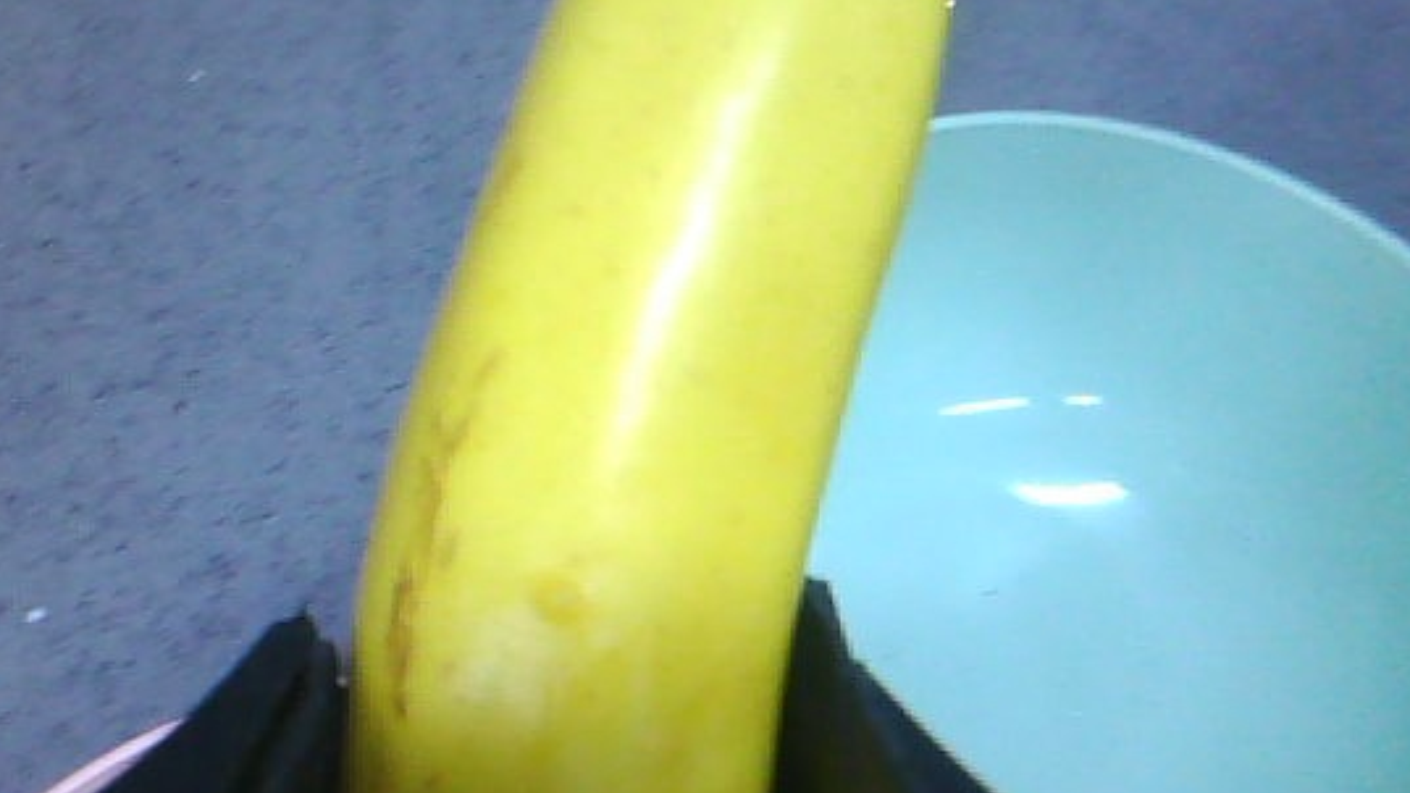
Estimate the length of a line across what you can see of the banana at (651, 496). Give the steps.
Physical span ~ 3.5 cm
Endpoints: (395, 446), (810, 528)
Span in pixels = sqrt((810 - 395)**2 + (528 - 446)**2) = 423 px
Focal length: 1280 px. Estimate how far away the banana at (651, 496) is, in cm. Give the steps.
Distance from the camera = focal length * physical span / span in pixels = 1280 * 3.5 / 423 = 10.6 cm
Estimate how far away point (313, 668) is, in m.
0.110
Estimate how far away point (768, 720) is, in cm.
10.8
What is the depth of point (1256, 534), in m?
0.319
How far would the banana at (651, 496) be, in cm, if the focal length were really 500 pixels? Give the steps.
Distance from the camera = focal length * physical span / span in pixels = 500 * 3.5 / 423 = 4.1 cm
